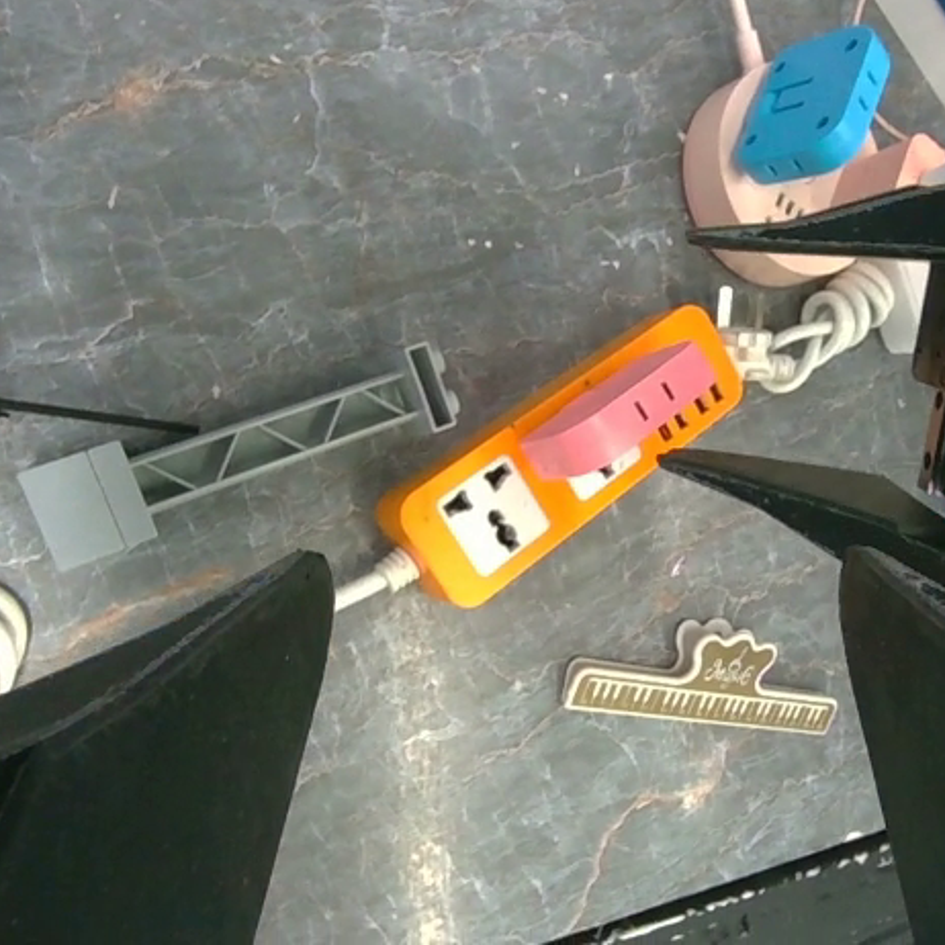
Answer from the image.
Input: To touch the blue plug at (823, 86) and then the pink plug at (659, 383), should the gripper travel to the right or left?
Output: left
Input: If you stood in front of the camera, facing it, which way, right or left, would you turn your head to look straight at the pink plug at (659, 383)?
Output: left
